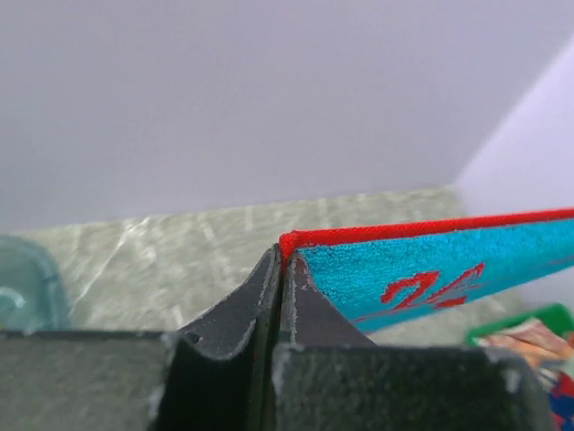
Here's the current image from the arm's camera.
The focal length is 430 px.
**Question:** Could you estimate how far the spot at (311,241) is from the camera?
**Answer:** I'd estimate 0.152 m.

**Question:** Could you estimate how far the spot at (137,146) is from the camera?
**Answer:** I'd estimate 0.598 m.

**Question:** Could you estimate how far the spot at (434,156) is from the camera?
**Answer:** I'd estimate 0.873 m.

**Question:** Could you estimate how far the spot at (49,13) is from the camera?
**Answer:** I'd estimate 0.427 m.

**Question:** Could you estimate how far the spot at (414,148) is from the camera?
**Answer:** I'd estimate 0.825 m.

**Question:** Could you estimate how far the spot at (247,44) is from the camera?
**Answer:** I'd estimate 0.526 m.

